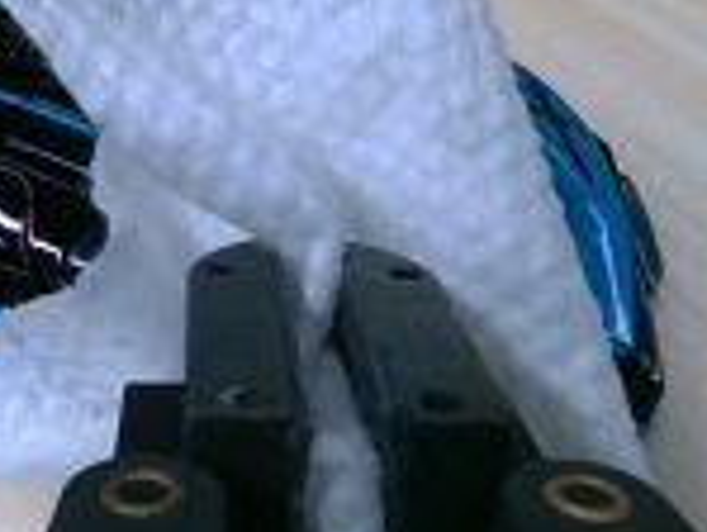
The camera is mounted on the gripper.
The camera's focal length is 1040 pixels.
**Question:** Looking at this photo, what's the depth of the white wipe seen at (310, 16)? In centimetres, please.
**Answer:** 10.6 cm

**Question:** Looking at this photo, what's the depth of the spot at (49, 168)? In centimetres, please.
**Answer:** 13.9 cm

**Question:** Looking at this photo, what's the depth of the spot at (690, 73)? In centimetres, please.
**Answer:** 15.6 cm

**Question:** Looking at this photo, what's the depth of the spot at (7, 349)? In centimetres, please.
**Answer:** 10.3 cm

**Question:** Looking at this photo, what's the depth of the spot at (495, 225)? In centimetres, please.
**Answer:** 10.4 cm

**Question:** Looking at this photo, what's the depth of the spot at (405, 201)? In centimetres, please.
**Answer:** 10.7 cm

